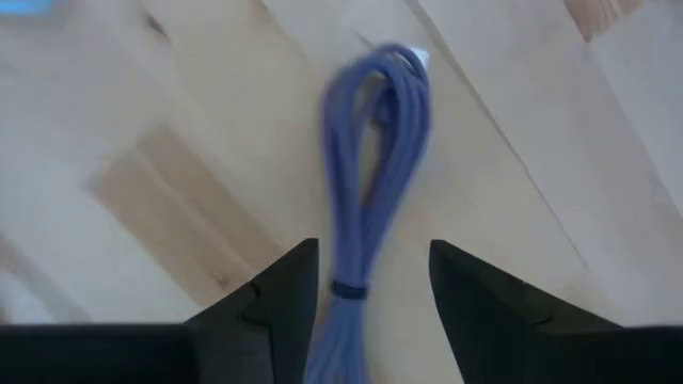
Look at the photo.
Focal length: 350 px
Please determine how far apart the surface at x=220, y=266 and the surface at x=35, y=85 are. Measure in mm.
About 90 mm apart.
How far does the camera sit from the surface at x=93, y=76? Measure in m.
The camera is 0.120 m from the surface at x=93, y=76.
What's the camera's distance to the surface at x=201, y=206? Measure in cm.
13.3 cm or so.
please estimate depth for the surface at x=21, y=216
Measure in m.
That's 0.130 m.
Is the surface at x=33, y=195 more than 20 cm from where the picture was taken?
No.
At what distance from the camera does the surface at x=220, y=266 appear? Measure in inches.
It's about 5.5 in away.
